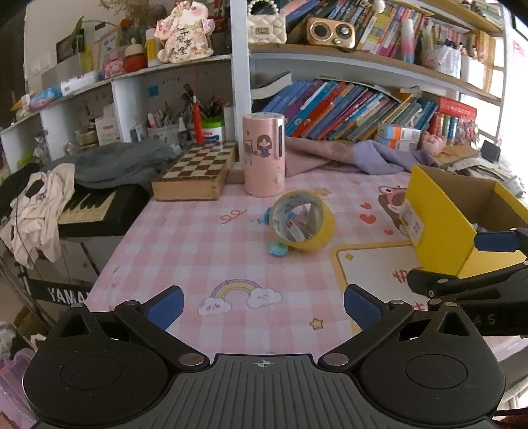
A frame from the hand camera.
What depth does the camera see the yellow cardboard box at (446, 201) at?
27.5 cm.
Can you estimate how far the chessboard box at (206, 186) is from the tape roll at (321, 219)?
26.4 cm.
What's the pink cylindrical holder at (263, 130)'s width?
8.3 cm.
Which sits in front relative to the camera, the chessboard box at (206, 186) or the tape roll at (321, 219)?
The tape roll.
